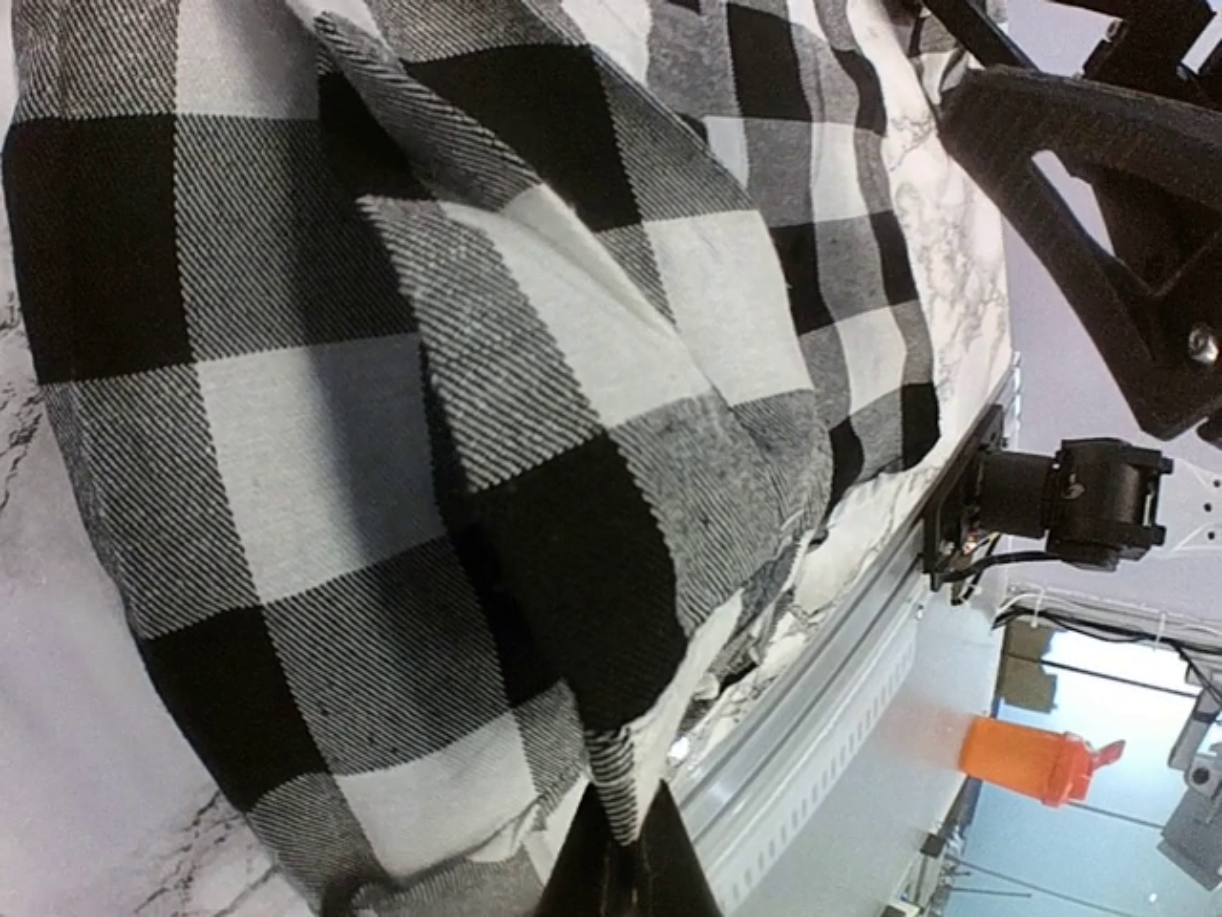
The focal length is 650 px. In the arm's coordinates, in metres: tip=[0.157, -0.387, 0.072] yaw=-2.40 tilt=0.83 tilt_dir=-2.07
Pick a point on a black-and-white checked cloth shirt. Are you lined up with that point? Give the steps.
Black-and-white checked cloth shirt: pixel (478, 339)
Going straight down, the gripper lands at: (487, 716)
Gap right in the picture: about -0.017 m
Gap up in the picture: about 0.071 m
Picture right, in the arm's axes = (cos(yaw), sin(yaw)) = (cos(-2.40), sin(-2.40)) = (-0.737, -0.675)
Picture up, in the arm's axes = (-sin(yaw), cos(yaw)) = (0.675, -0.737)
Move = gap right * picture right + gap up * picture up = -0.017 * (-0.737, -0.675) + 0.071 * (0.675, -0.737) = (0.060, -0.041) m
New position = tip + move = (0.157, -0.387) + (0.060, -0.041) = (0.217, -0.428) m
Length of the move = sqrt(0.060^2 + (-0.041)^2) = 0.073 m
Lined up (within 0.02 m)? 0.073 >= 0.02, so no
